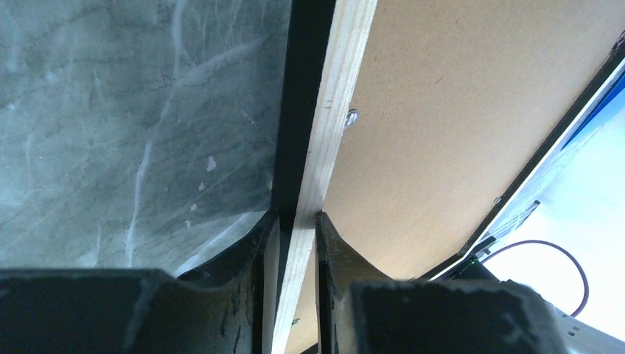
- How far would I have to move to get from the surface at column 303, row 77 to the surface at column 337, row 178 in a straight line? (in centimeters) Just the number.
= 6.2
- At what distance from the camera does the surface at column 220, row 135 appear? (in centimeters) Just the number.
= 11.2
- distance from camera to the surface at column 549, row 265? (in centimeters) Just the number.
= 73.4
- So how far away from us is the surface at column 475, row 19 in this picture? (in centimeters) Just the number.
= 13.8
